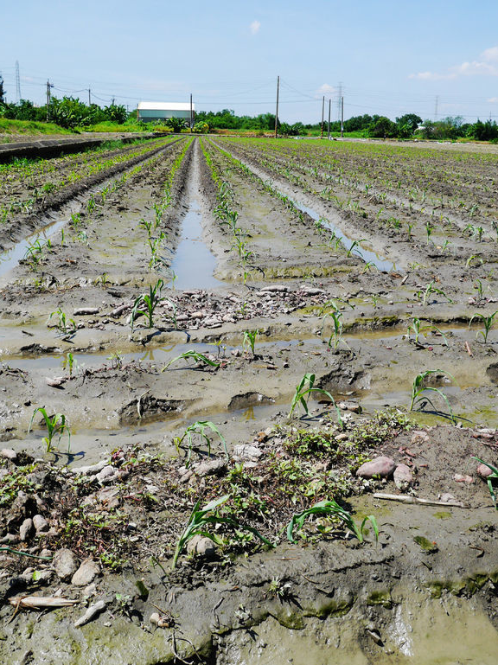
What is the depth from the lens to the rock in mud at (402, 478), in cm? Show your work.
Opposite edges: (404, 464), (404, 491)
Actual span parallel to the image plane ≈ 15.4 cm
Span in the image = 491 - 464 = 27 px
Focal length ≈ 540 px
Distance from the camera = focal length × actual span / span in the image = 540 × 15.4 / 27 = 308.0 cm
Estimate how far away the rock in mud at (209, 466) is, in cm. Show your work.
Opposite edges: (193, 470), (226, 463)
Actual span parallel to the image plane ≈ 19.3 cm
Span in the image = √((226 - 193)² + (470 - 463)²) = 34 px
Distance from the camera = focal length × actual span / span in the image = 540 × 19.3 / 34 = 306.5 cm
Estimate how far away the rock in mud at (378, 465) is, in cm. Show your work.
Opposite edges: (358, 468), (395, 466)
Actual span parallel to the image plane ≈ 21.8 cm
Span in the image = √((395 - 358)² + (468 - 466)²) = 37 px
Distance from the camera = focal length × actual span / span in the image = 540 × 21.8 / 37 = 318.2 cm
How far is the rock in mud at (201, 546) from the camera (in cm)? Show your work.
Opposite edges: (185, 547), (216, 547)
Actual span parallel to the image plane ≈ 14.1 cm
Span in the image = 216 - 185 = 31 px
Distance from the camera = focal length × actual span / span in the image = 540 × 14.1 / 31 = 245.6 cm
